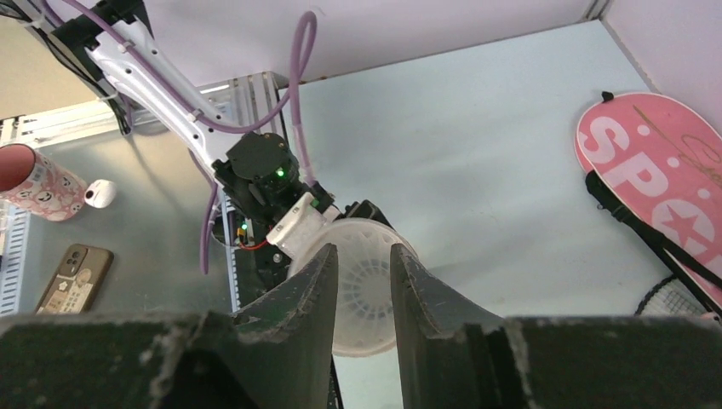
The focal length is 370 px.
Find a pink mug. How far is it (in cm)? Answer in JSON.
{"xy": [41, 187], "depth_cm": 56.1}
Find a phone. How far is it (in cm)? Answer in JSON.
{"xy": [71, 291], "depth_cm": 57.6}
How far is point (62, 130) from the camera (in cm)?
71.9
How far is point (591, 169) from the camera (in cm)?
62.5
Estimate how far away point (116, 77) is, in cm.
41.9
